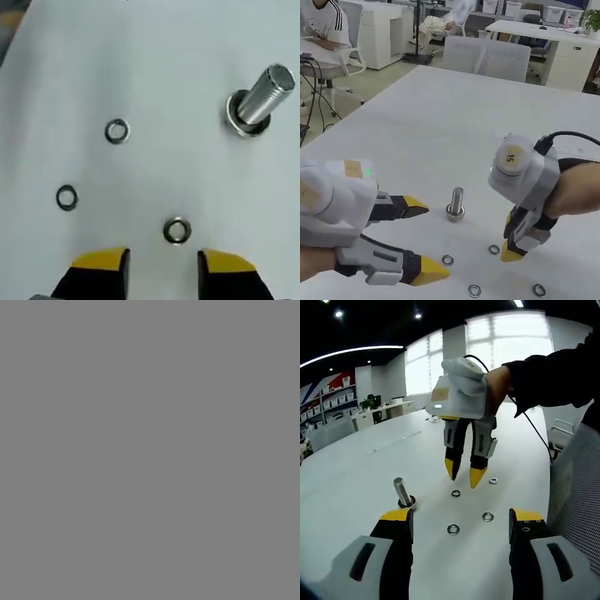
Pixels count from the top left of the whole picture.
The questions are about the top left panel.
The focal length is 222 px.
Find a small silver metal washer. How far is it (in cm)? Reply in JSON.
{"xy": [175, 230], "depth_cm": 14.5}
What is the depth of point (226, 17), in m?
0.187
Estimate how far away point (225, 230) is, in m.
0.144
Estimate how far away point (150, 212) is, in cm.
14.9
